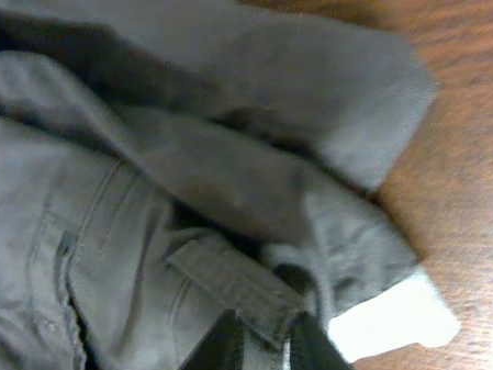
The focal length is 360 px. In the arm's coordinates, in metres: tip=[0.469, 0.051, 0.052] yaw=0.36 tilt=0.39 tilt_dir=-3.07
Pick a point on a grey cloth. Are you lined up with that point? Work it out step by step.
Grey cloth: pixel (101, 159)
Spot straight below the gripper: (303, 265)
Offset right in the picture ≈ -0.083 m
Offset up in the picture ≈ 0.031 m
Picture right, in the arm's axes = (cos(yaw), sin(yaw)) = (cos(0.36), sin(0.36)) = (0.936, 0.352)
Picture up, in the arm's axes = (-sin(yaw), cos(yaw)) = (-0.352, 0.936)
Move = offset right · picture right + offset up · picture up = -0.083 · (0.936, 0.352) + 0.031 · (-0.352, 0.936) = (-0.089, 0.000) m
Target = tip + move = (0.469, 0.051) + (-0.089, 0.000) = (0.380, 0.051) m
Length of the move = √((-0.089)² + 0.000²) = 0.089 m
Lined up (within 0.02 m)? 0.089 ≥ 0.02, so no
